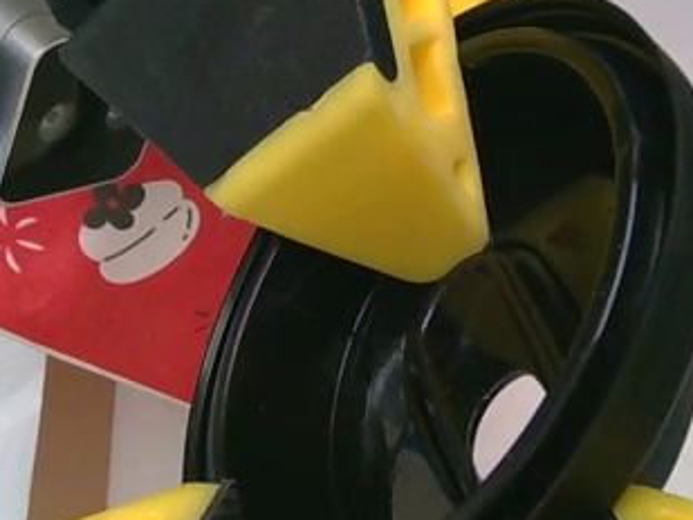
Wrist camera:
### Is pixel 595,424 farther from the camera than the black lid at 348,449? Reply YES or NO.
NO

### Estimate the distance that separates pixel 391,238 and the black lid at 348,449. In centimeters, please. Round it. Leave out the unit.
3

### What is the distance between the camera and pixel 391,426 in centimeters? Round it. Leave out the unit.
14

### Let me check the distance from pixel 391,426 to pixel 3,72. In centimeters, please. Round it. Leave out the unit.
11

### Guess how far pixel 3,72 is from the lens. In centimeters, please. Round it. Leave out the unit.
18

### Range to pixel 371,474 in centimeters? Round it. Leave out the unit.
14

